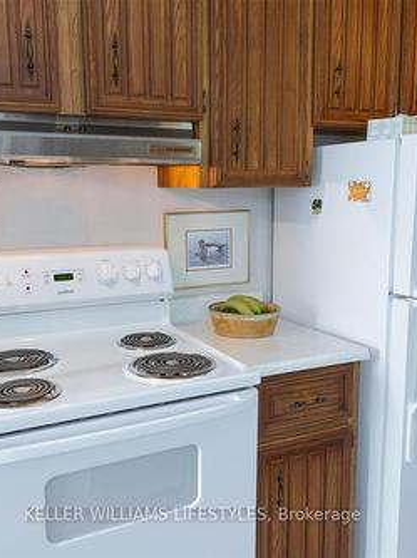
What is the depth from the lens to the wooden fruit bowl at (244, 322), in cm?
196.1
